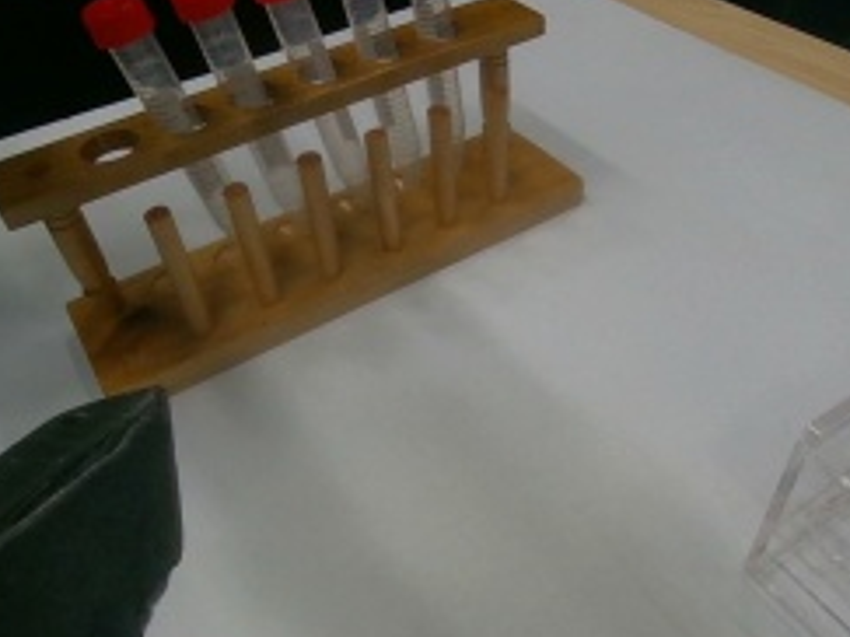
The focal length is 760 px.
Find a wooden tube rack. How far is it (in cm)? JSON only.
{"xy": [169, 323], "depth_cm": 32.0}
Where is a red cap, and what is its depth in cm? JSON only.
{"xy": [120, 19], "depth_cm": 25.7}
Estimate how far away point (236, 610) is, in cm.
24.7
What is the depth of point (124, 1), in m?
0.259
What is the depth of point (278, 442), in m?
0.294
